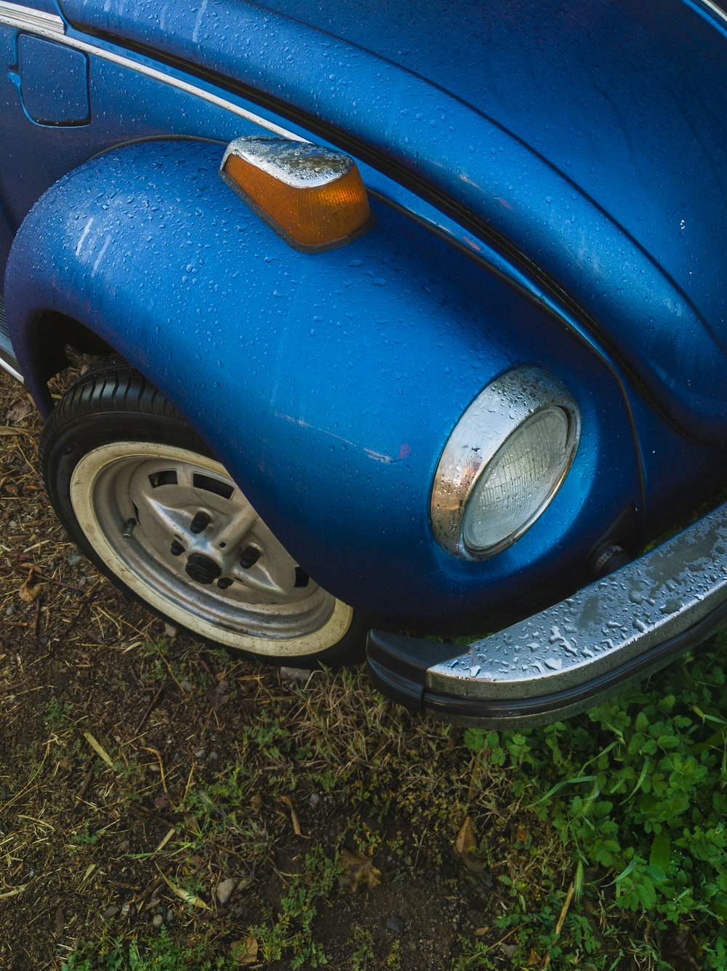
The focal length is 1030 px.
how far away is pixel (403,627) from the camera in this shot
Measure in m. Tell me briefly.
The distance between the lens and pixel (403,627) is 1.150 meters.
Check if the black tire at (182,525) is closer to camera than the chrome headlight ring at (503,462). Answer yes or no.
no
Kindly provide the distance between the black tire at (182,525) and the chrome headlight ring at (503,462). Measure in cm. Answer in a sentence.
The distance of the black tire at (182,525) from the chrome headlight ring at (503,462) is about 60.2 centimeters.
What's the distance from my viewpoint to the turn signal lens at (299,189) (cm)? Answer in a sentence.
Along the camera's viewing axis, the turn signal lens at (299,189) is 101.5 centimeters out.
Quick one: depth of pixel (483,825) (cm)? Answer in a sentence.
From the viewpoint of this photo, pixel (483,825) is 137.9 centimeters away.
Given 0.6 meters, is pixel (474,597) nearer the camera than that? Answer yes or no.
no
